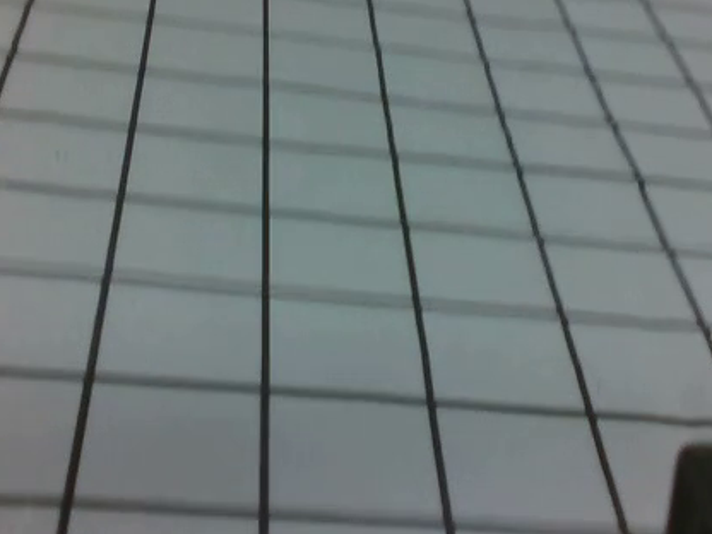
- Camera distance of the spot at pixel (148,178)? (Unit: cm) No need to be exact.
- approx. 37 cm
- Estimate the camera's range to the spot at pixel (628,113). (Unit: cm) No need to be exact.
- approx. 46 cm
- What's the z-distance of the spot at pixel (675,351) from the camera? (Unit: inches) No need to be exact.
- approx. 14 in
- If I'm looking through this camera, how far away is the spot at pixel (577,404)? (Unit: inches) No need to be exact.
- approx. 13 in
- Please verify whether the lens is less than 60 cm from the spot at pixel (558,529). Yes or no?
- yes
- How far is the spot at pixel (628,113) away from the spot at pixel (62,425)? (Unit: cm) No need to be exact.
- approx. 29 cm
